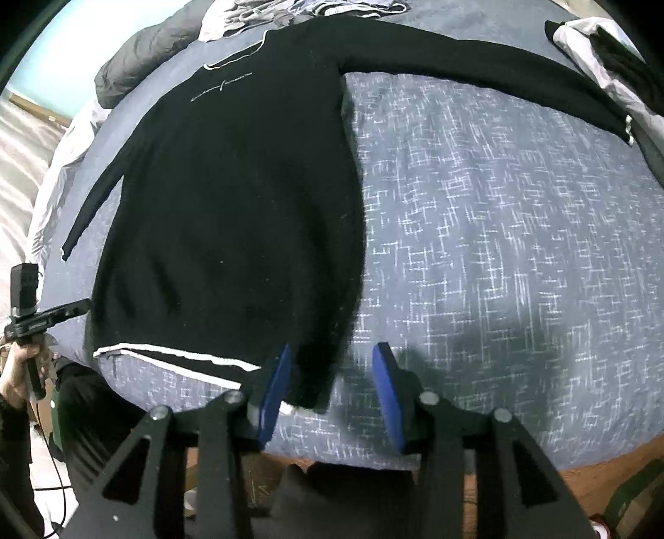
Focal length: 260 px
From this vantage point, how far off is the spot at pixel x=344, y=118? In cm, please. about 23.3 cm
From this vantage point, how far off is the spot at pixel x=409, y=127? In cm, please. about 20.4 cm
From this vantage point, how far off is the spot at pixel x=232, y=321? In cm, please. about 19.5 cm
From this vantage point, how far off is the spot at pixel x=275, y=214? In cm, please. about 20.8 cm
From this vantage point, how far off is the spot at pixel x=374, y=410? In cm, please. about 15.1 cm
